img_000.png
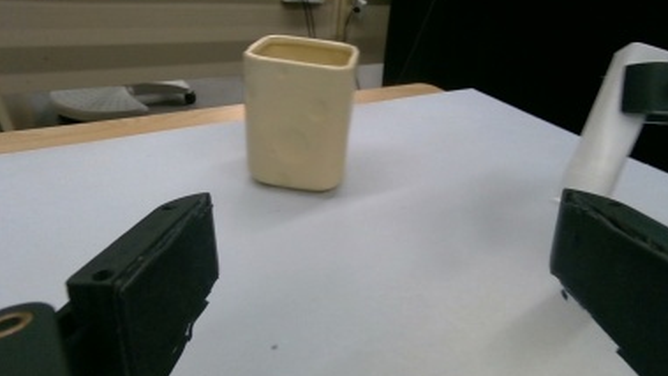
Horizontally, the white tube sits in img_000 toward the right.
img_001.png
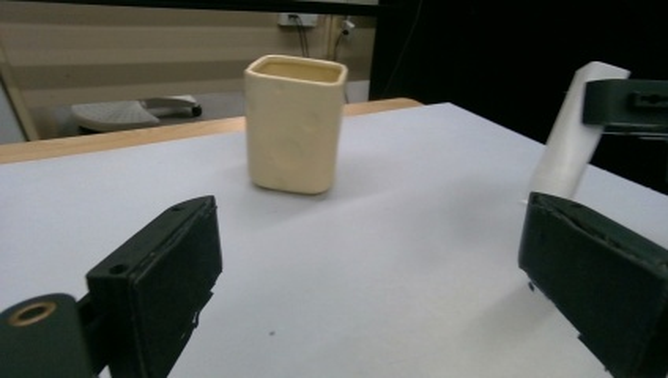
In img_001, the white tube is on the right.
